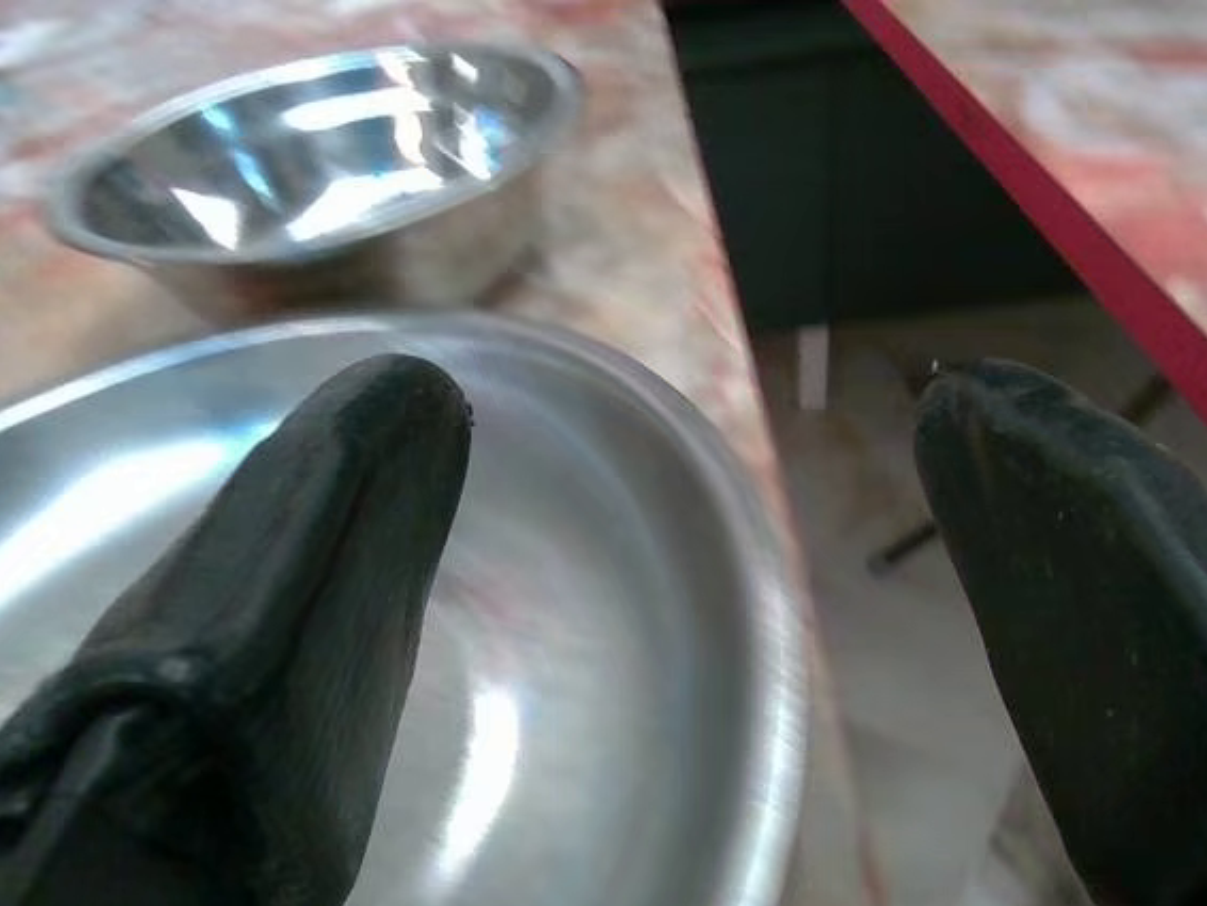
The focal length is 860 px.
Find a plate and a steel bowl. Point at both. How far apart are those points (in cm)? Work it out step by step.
Plate: pixel (596, 779), depth ~ 13.9 cm
Steel bowl: pixel (372, 175), depth ~ 28.0 cm
Difference across the image ~ 17.3 cm
Depth difference = 28.0 - 13.9 = 14.1 cm
Straight-line distance = sqrt(difference across the image**2 + depth difference**2) = sqrt(17.3**2 + 14.1**2) = 22.3 cm
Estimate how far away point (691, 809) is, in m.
0.118
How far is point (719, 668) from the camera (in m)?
0.125
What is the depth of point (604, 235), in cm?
27.7
